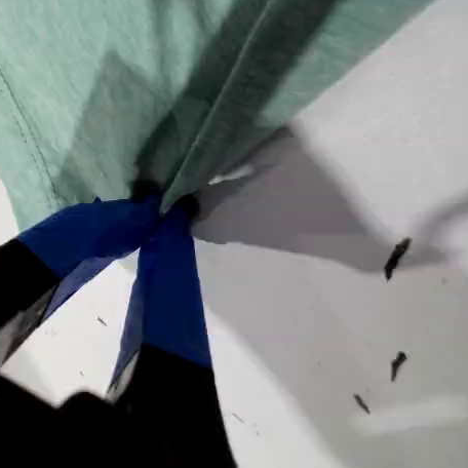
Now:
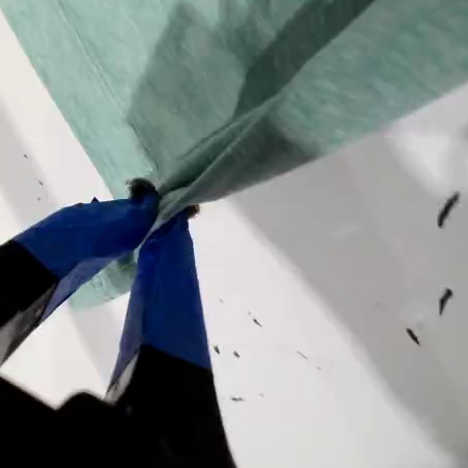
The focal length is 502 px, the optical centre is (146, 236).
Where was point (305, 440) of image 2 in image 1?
out of view
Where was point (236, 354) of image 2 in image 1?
hidden
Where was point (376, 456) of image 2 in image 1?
out of view
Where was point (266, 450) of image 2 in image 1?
out of view
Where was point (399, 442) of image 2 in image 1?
out of view
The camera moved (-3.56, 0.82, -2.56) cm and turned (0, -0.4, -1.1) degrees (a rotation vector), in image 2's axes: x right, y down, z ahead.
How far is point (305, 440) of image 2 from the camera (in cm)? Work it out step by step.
In image 1: out of view, so can't triangulate
Depth by eye ~ 21.9 cm
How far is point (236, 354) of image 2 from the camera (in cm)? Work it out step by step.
In image 1: hidden, so can't triangulate
Depth by eye ~ 21.8 cm
